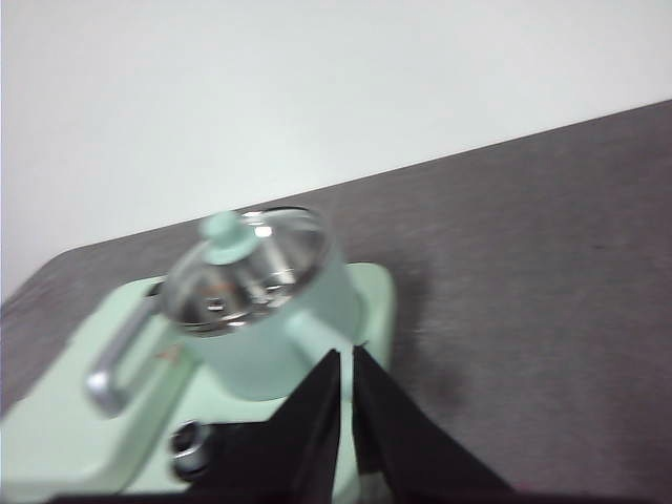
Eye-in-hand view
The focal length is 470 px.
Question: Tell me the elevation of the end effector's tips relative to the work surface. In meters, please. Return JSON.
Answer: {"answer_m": 0.242}

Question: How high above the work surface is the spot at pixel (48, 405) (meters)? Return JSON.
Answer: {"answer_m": 0.089}

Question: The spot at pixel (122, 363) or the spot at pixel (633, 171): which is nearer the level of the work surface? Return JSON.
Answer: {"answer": "spot at pixel (633, 171)"}

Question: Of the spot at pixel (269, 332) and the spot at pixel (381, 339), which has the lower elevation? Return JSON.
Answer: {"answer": "spot at pixel (381, 339)"}

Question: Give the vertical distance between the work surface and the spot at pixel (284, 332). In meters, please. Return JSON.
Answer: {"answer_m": 0.117}

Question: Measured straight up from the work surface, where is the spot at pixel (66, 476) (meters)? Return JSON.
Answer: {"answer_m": 0.082}

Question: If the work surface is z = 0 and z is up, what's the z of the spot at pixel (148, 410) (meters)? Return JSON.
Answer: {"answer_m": 0.078}

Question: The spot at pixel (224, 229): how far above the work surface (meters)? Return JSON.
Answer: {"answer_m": 0.183}

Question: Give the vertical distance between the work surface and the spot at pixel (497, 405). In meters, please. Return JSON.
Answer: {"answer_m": 0.000}

